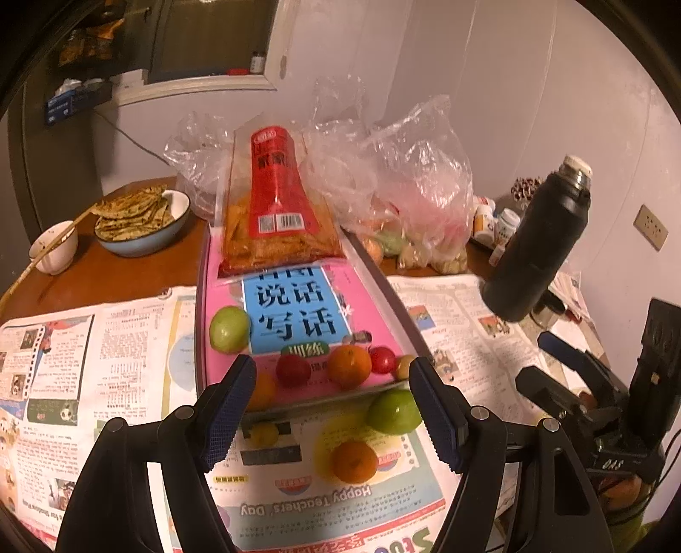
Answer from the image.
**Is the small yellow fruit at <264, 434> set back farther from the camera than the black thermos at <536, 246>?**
no

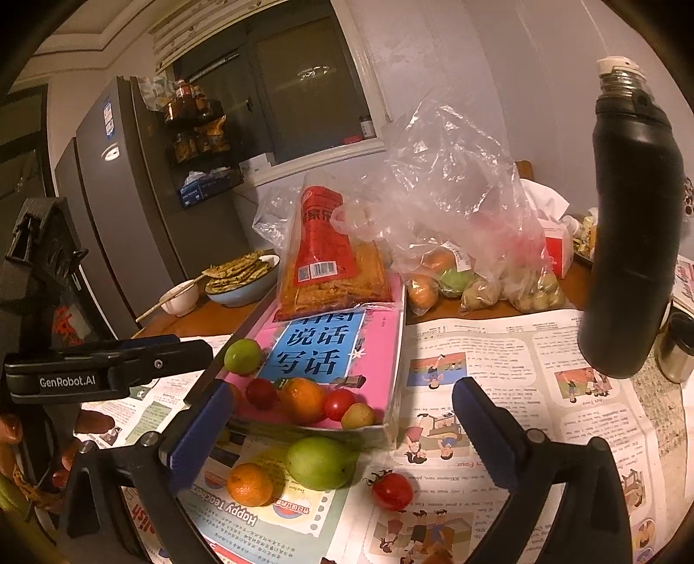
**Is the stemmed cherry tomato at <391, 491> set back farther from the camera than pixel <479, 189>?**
no

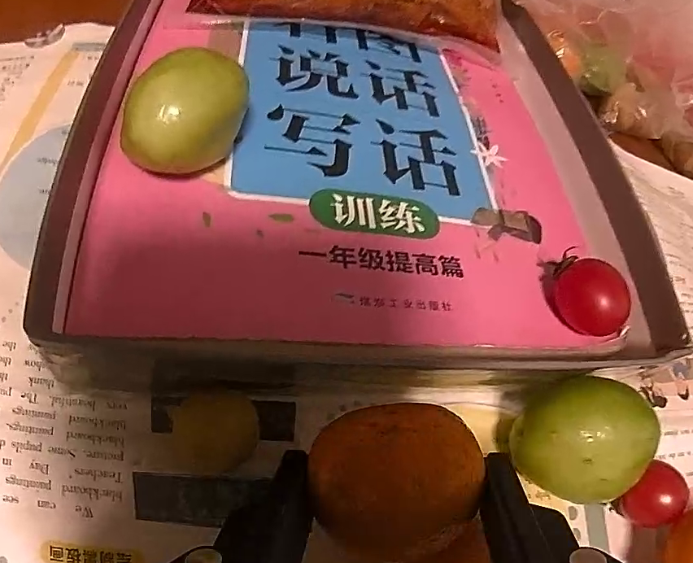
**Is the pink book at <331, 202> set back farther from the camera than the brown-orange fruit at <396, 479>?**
yes

